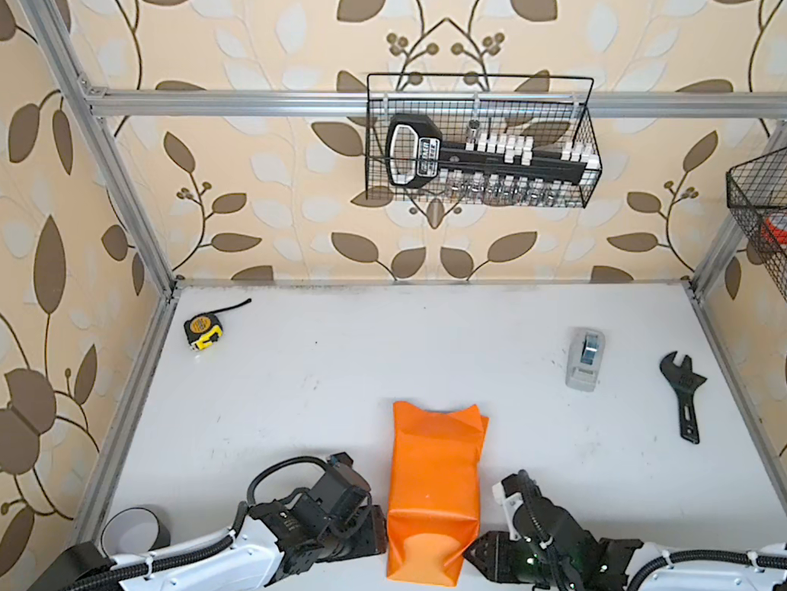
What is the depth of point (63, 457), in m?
0.91
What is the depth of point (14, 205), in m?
0.80
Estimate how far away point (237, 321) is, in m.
1.18
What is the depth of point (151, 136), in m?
1.00
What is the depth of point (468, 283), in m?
1.26
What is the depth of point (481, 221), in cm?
113.5
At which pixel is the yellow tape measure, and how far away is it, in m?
(201, 330), 1.102 m
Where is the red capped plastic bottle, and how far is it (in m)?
(782, 228), 0.891 m
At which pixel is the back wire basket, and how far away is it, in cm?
(431, 139), 83.2 cm
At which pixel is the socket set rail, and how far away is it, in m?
(417, 157), 0.862 m
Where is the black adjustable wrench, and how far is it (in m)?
(683, 376), 1.058 m
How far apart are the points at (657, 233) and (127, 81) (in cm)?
103.5
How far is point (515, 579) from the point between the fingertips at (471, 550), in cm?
10.3
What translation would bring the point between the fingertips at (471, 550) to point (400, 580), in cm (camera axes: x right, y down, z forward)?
-11.0, 4.0, -1.3
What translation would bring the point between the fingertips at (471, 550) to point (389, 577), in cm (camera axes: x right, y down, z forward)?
-12.6, 3.2, -2.1
